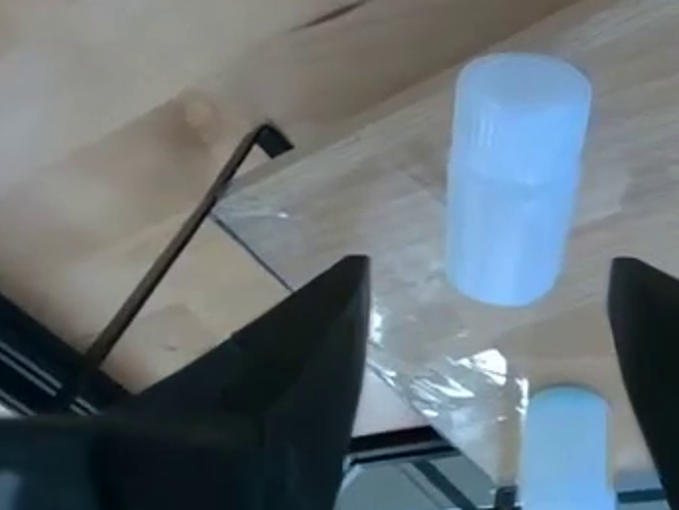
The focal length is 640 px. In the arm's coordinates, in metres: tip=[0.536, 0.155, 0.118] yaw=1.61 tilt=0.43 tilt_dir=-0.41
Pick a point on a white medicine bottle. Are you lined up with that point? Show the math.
White medicine bottle: at (512, 182)
Going straight down, the gripper lands at: (525, 101)
Gap right in the image ≈ -0.001 m
Gap up in the image ≈ -0.018 m
Image right, in the arm's axes = (cos(yaw), sin(yaw)) = (cos(1.61), sin(1.61)) = (-0.039, 0.999)
Image up, in the arm's axes = (-sin(yaw), cos(yaw)) = (-0.999, -0.039)
Move = gap right * image right + gap up * image up = -0.001 * (-0.039, 0.999) + (-0.018) * (-0.999, -0.039) = (0.018, 0.000) m
New position = tip + move = (0.536, 0.155) + (0.018, 0.000) = (0.554, 0.155) m
Length of the move = sqrt(0.018^2 + 0.000^2) = 0.018 m
Lined up (within 0.02 m)? 0.018 < 0.02, so yes
